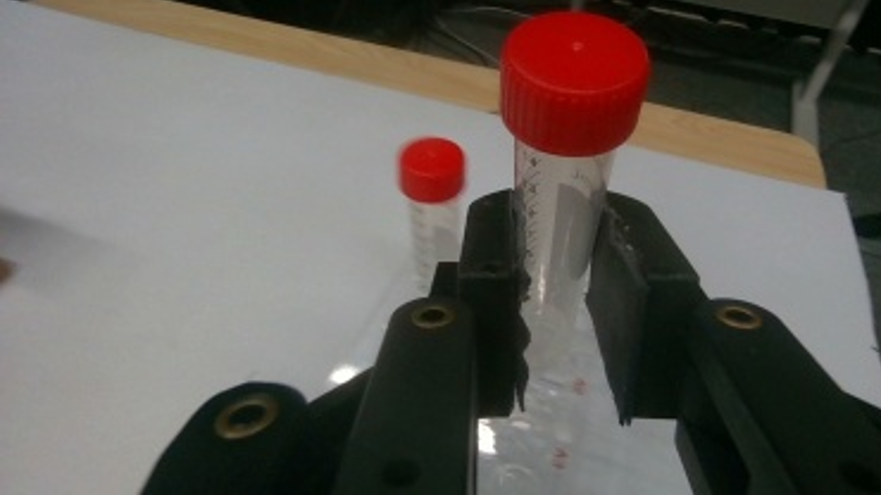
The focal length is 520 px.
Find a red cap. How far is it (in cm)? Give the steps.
Location: (572, 55)
Opposite edges: (503, 84), (646, 84)
Size in the image = 646 − 503 = 143 px
Actual size ≈ 1.6 cm
Depth = focal length × actual size / size in the image = 520 × 1.6 / 143 = 5.8 cm
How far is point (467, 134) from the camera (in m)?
0.376
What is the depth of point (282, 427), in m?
0.055
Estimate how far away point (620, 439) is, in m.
0.222
